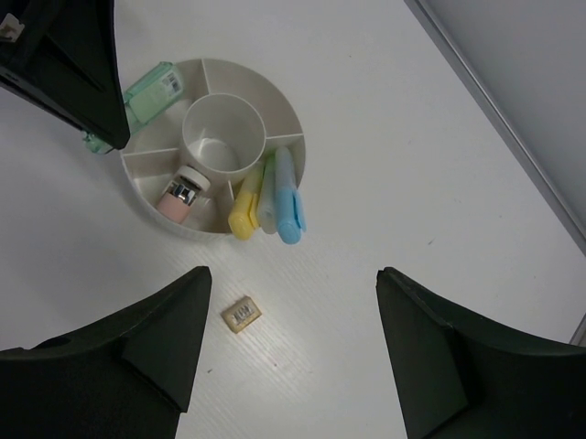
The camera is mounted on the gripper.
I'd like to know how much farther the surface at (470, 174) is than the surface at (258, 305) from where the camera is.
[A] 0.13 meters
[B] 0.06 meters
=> A
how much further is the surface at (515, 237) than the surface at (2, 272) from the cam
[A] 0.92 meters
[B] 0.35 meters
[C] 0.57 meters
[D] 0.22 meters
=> D
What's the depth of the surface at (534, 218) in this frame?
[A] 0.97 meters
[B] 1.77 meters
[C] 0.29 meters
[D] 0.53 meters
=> D
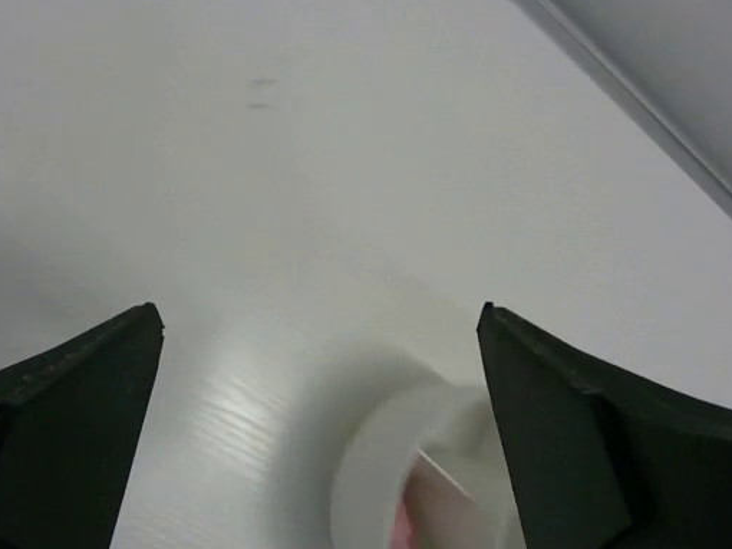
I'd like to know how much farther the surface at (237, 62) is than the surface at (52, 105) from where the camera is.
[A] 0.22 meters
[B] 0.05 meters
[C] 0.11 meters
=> B
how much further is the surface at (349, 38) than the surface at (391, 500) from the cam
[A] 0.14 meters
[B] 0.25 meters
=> A
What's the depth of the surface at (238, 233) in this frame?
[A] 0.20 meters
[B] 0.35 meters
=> B
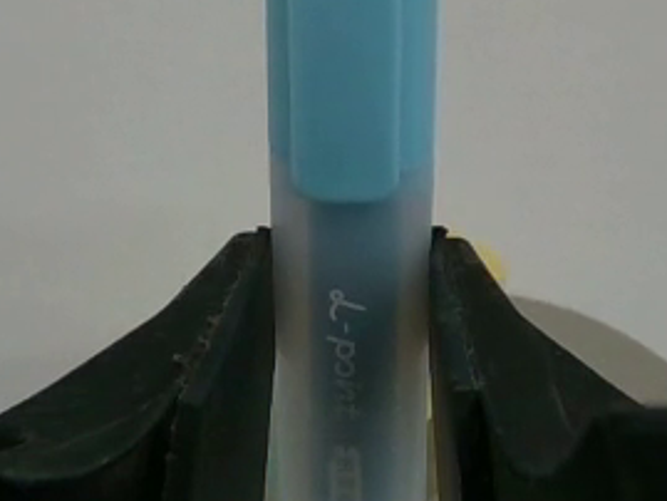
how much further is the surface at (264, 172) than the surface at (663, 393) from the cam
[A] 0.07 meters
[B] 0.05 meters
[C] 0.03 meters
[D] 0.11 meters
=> D
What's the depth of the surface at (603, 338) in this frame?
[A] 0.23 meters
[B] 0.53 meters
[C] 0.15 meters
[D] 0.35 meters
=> A
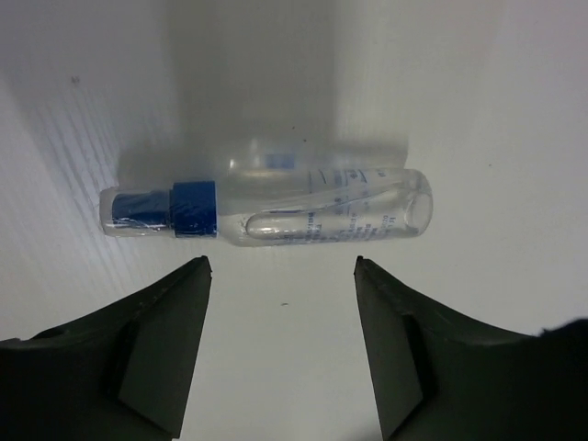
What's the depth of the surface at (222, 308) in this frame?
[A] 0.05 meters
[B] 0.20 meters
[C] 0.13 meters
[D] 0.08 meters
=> B
